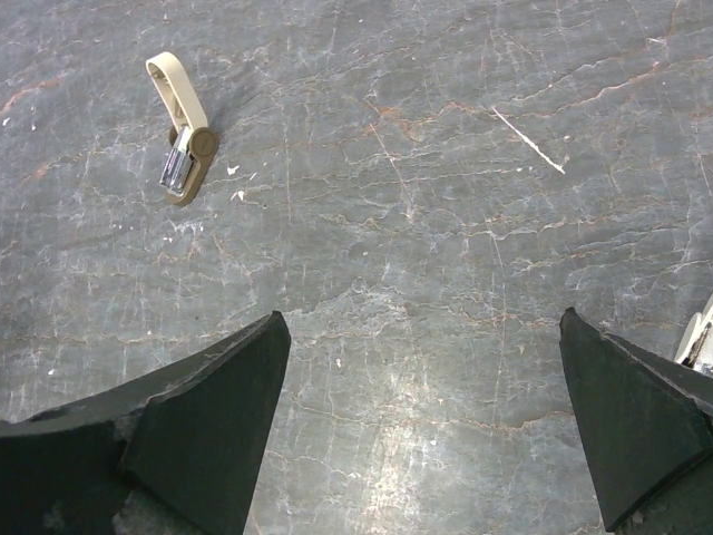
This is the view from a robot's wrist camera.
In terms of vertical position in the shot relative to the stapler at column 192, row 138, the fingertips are further down.
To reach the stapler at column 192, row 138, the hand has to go left.
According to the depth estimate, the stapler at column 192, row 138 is 37.1 cm from the camera.
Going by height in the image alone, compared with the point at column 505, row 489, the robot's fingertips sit higher.
